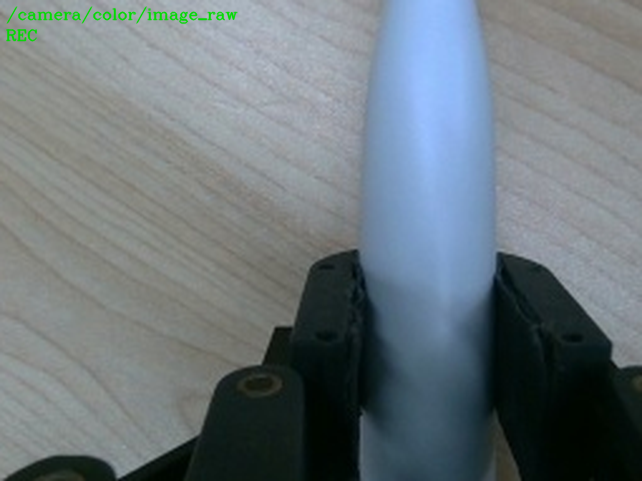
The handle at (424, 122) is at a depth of eighty-three millimetres.
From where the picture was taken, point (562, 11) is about one hundred nine millimetres away.
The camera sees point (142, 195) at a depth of one hundred twenty millimetres.
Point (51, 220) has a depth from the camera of one hundred twenty-two millimetres.
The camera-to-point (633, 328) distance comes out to one hundred five millimetres.
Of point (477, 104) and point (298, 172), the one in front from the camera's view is point (477, 104).
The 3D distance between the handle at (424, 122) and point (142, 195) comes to sixty-five millimetres.
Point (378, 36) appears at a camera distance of ninety-six millimetres.
